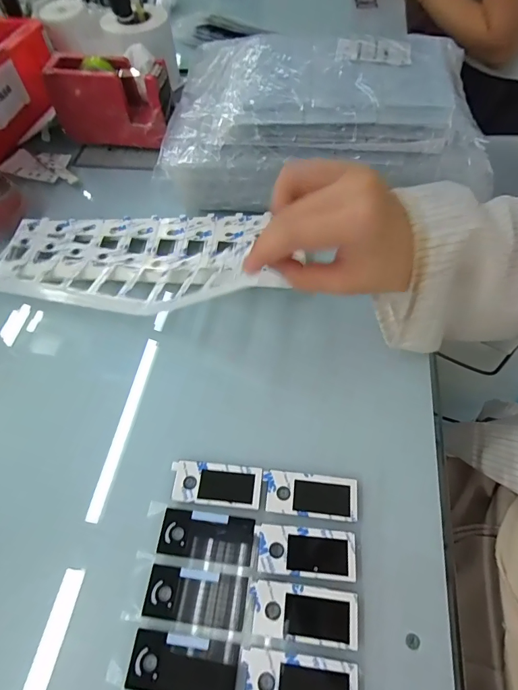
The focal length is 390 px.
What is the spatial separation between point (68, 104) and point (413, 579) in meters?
0.56

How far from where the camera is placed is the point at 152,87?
421 millimetres

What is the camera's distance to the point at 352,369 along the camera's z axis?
332 mm

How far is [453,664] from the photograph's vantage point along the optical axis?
0.22 meters

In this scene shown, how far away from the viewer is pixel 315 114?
337 millimetres

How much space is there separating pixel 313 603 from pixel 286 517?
4.9 cm

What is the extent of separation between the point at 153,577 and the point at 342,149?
0.36 metres

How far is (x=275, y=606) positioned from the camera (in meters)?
0.23

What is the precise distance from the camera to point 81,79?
419mm

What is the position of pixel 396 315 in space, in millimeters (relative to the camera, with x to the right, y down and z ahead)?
(113, -25, 321)

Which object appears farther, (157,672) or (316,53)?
(316,53)

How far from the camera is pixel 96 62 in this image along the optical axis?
0.42 m

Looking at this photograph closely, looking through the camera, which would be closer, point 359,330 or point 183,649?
point 183,649

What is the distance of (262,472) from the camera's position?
270mm

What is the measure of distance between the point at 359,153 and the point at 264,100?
3.76 inches

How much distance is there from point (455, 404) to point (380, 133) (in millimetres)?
743

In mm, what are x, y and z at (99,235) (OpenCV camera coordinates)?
(-157, -108, 388)

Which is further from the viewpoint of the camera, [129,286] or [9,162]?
[9,162]

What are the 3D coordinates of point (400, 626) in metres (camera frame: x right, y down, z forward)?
(0.083, 0.165, 0.230)

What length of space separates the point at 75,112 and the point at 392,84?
34.5 cm

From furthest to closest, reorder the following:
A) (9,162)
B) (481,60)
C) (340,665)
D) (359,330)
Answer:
(481,60), (9,162), (359,330), (340,665)

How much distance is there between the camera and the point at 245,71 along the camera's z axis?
37.8cm

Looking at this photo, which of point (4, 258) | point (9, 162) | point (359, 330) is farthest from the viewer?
point (9, 162)
